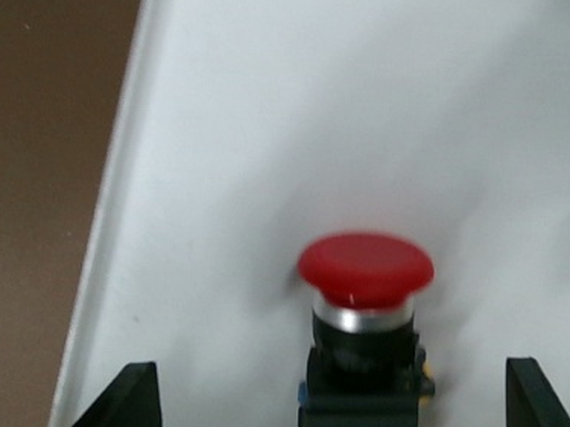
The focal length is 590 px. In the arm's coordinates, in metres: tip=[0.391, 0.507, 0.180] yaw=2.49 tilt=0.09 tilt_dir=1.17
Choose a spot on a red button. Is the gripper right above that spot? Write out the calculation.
Red button: at (362, 271)
Where the gripper would land: (337, 284)
Offset right in the image ≈ 0.009 m
Offset up in the image ≈ 0.004 m
Image right, in the arm's axes = (cos(yaw), sin(yaw)) = (cos(2.49), sin(2.49)) = (-0.795, 0.606)
Image up, in the arm's axes = (-sin(yaw), cos(yaw)) = (-0.606, -0.795)
Move = offset right · image right + offset up · image up = 0.009 · (-0.795, 0.606) + 0.004 · (-0.606, -0.795) = (-0.010, 0.002) m
Goal = tip + move = (0.391, 0.507) + (-0.010, 0.002) = (0.381, 0.509) m
Length of the move = √((-0.010)² + 0.002²) = 0.010 m
Lined up (within 0.02 m)? 0.010 < 0.02, so yes
